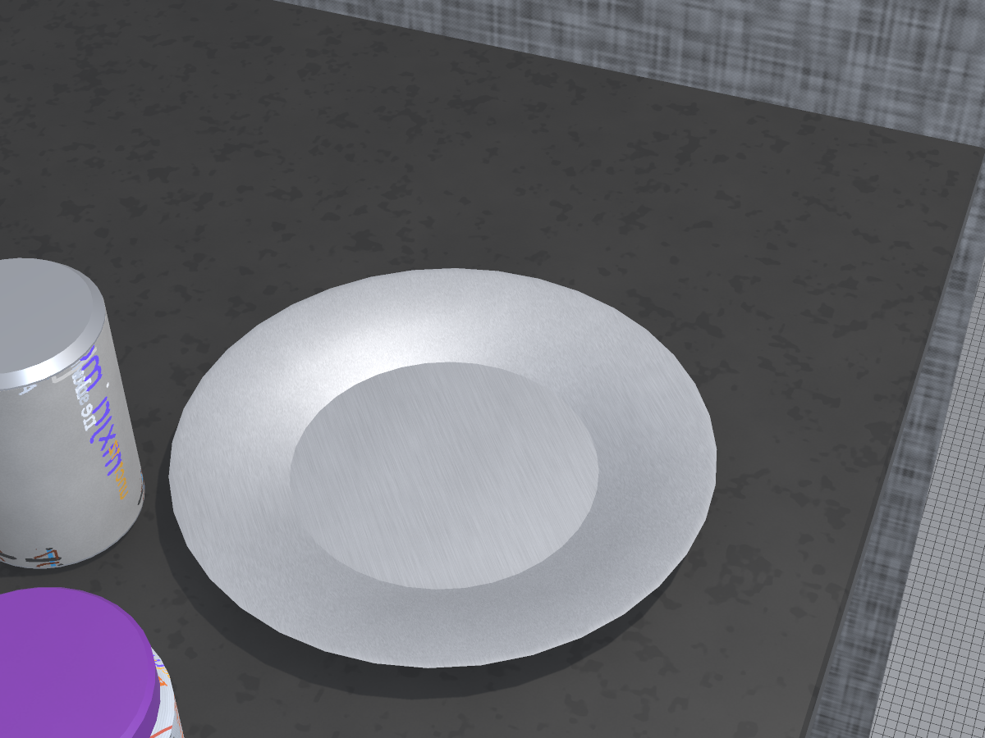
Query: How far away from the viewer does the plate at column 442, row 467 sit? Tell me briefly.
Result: Roughly 74.9 centimetres from the viewpoint.
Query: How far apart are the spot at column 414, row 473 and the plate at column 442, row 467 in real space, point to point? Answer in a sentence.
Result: I'd say 1.3 centimetres.
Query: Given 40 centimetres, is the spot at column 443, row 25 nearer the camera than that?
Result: no
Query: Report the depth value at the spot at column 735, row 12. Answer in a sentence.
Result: The spot at column 735, row 12 sits about 98.0 centimetres away.
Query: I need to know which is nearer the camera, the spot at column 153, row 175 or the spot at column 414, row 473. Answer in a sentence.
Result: I'd say the spot at column 414, row 473.
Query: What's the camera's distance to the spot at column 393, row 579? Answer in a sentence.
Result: It's roughly 70.5 centimetres from the lens.
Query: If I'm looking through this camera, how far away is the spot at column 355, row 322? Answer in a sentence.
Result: I'd estimate 80.3 centimetres.
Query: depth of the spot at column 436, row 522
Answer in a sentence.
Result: The camera is 72.6 centimetres from the spot at column 436, row 522.
